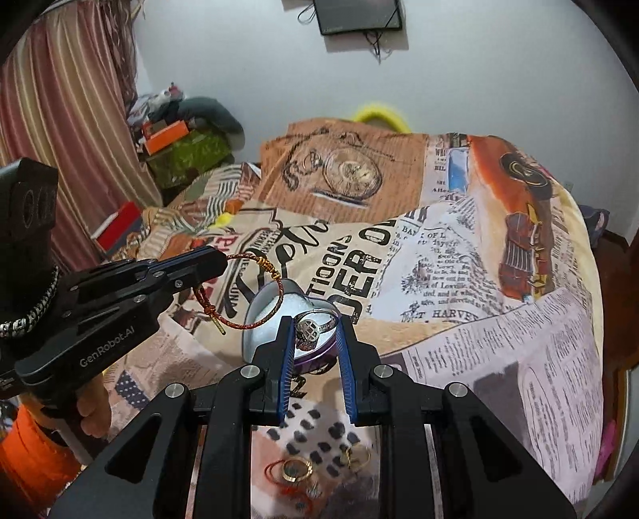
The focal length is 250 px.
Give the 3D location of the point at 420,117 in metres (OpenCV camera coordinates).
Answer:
(0.561, -0.752, 1.018)

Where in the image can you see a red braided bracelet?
[256, 304]

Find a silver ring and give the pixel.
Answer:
[310, 327]

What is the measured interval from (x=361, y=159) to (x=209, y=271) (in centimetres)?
47.6

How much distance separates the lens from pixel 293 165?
1.662 ft

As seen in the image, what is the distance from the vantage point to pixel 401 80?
90.8 centimetres

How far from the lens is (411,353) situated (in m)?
0.19

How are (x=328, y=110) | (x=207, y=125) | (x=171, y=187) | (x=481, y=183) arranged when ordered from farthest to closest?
(x=171, y=187) > (x=207, y=125) > (x=328, y=110) > (x=481, y=183)

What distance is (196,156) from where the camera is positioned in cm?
132.9

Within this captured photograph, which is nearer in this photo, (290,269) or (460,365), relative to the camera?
(460,365)

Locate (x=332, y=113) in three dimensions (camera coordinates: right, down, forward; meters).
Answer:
(0.114, -0.840, 1.188)

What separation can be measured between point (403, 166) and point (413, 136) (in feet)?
0.57

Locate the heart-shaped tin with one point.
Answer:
[261,339]

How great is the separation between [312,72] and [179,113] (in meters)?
0.81

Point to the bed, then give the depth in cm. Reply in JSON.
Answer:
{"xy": [499, 359], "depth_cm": 15.9}

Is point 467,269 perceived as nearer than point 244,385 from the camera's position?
No

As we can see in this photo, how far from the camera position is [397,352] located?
192 millimetres

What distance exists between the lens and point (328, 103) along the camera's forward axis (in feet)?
3.77

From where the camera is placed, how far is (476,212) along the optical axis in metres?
0.32

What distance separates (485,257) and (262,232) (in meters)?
0.33

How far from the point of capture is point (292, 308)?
250 millimetres
